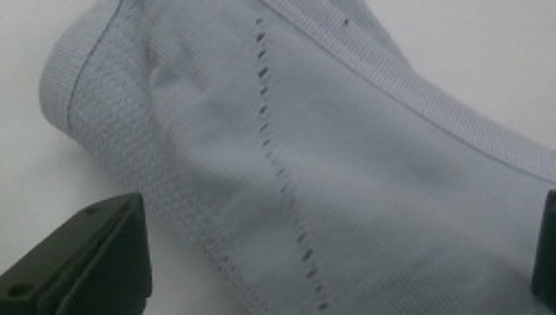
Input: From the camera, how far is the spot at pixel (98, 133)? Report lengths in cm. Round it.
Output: I'd say 14cm.
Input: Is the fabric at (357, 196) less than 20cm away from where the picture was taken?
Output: yes
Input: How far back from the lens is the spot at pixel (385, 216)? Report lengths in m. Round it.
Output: 0.11m from the camera.
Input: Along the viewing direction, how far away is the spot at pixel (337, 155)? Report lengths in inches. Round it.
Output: The depth is 5in.
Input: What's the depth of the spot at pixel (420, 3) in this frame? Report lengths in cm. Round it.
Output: Approximately 24cm.
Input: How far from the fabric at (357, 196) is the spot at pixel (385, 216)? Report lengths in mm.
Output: The distance is about 8mm.
